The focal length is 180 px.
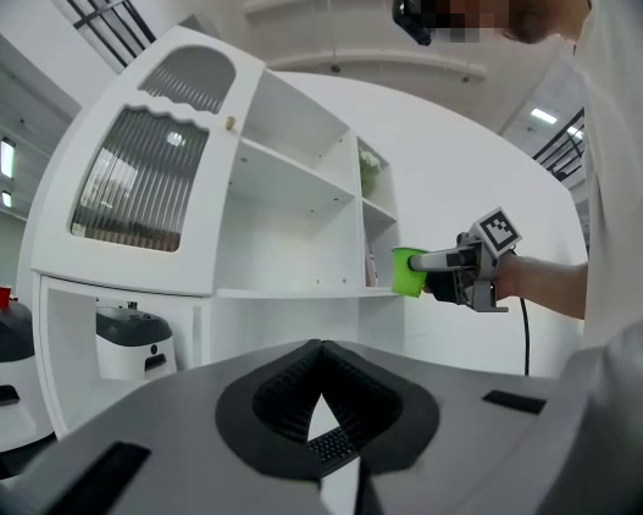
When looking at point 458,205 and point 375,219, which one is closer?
point 375,219

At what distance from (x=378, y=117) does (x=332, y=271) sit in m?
1.171

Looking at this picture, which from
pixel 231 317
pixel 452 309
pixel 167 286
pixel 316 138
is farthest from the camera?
pixel 231 317

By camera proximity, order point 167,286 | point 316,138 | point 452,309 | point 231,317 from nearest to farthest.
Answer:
1. point 167,286
2. point 316,138
3. point 452,309
4. point 231,317

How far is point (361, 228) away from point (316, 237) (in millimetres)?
200

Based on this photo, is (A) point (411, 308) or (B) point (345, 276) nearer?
(B) point (345, 276)

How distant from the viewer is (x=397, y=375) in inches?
2.73

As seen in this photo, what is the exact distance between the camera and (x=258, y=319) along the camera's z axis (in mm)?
1000

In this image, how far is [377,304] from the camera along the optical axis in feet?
2.678

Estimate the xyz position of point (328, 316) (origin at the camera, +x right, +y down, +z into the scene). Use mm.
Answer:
(38, 308, 933)

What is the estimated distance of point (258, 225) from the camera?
0.600m

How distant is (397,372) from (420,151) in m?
1.278

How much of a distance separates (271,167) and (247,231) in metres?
0.232

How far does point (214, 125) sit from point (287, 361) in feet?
1.371

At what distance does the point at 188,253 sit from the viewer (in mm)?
248

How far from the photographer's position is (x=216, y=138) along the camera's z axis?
0.936 ft

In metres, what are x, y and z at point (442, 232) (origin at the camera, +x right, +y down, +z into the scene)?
(0.627, -0.125, 0.855)

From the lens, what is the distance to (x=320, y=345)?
101 mm

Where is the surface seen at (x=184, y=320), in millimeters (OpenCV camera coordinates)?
(-936, 443, 1063)

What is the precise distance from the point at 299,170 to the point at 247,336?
95.6 cm

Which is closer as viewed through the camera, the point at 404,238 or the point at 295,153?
the point at 295,153

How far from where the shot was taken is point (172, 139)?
23.8cm

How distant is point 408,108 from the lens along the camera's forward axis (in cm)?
107.7
